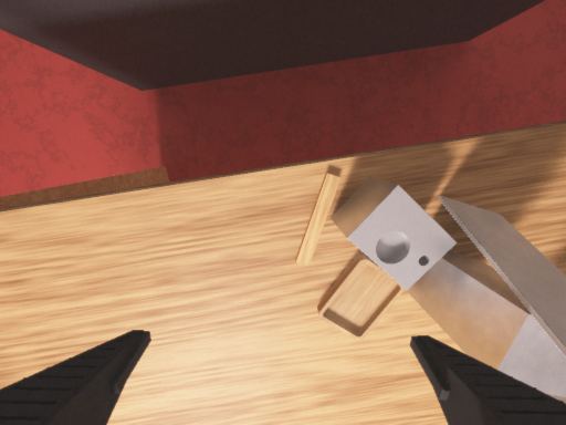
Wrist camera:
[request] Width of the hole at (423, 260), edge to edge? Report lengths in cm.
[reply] 1
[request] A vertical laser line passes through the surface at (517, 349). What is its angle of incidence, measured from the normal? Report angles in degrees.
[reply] 0
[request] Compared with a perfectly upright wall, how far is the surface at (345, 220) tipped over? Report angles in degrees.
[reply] 0
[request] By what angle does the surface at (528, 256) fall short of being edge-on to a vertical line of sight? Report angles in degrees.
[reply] 21
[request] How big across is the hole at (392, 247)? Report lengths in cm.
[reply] 3
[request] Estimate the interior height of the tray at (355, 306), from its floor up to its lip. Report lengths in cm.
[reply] 1
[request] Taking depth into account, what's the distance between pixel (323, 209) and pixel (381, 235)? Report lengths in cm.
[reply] 8
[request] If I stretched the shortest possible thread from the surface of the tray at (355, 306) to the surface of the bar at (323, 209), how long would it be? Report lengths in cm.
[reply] 5
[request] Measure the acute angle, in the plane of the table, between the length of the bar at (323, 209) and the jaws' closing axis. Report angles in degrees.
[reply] 73
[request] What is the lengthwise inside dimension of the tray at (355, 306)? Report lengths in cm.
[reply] 9
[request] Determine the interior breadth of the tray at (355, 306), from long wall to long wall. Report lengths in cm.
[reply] 6
